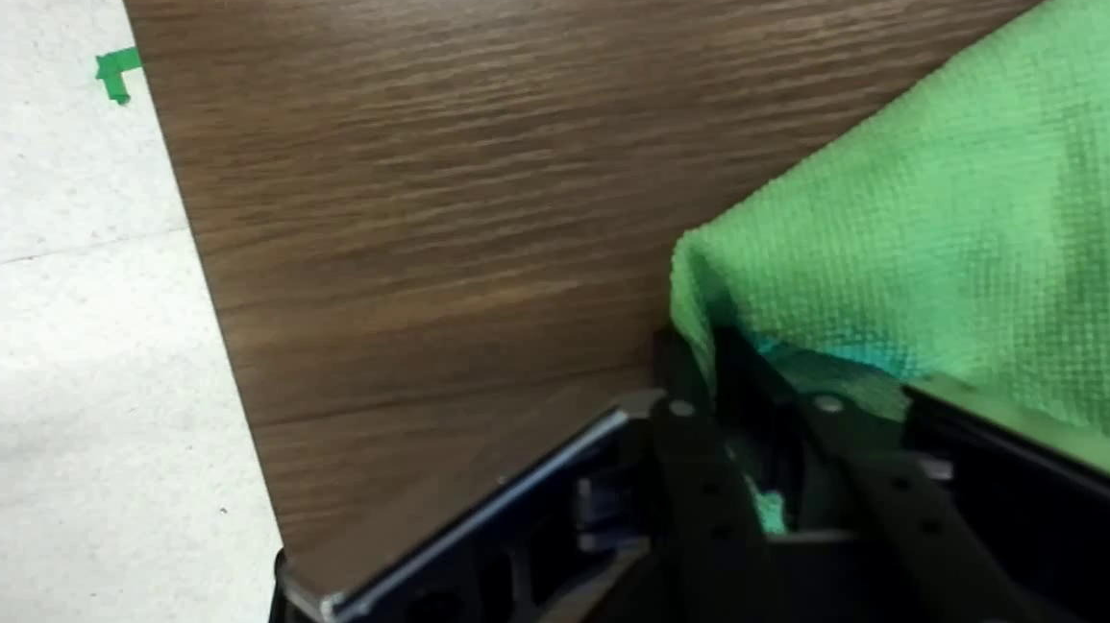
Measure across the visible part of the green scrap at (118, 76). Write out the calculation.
Physical size ≈ 6.2 cm
Edge pixels: (118, 50), (118, 104)
Size in pixels = 104 − 50 = 54 px
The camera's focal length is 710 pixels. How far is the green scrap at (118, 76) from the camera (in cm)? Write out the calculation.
Distance from the camera = focal length × physical size / size in pixels = 710 × 6.2 / 54 = 81.5 cm
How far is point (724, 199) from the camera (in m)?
0.167
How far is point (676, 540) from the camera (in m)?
0.094
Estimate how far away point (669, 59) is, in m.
0.160
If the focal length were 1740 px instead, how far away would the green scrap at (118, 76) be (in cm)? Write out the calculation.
Distance from the camera = focal length × physical size / size in pixels = 1740 × 6.2 / 54 = 199.8 cm
